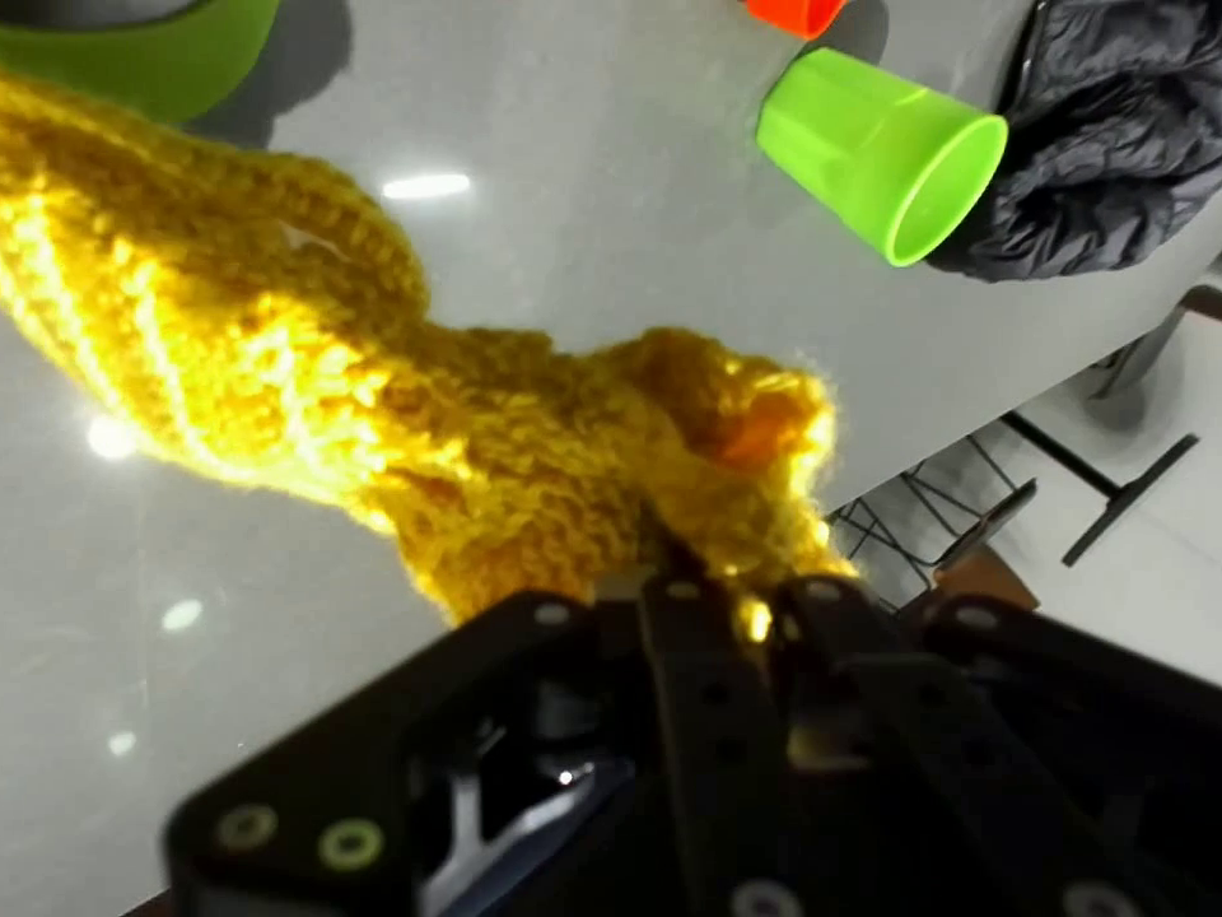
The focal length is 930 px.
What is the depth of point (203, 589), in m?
0.50
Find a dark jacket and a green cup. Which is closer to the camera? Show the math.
Dark jacket: pixel (1119, 142), depth ≈ 72.7 cm
Green cup: pixel (877, 153), depth ≈ 47.4 cm
Comparison: 47.4 < 72.7
Closer to the camera: green cup
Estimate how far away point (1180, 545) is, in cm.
309.5
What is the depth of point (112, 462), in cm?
40.6
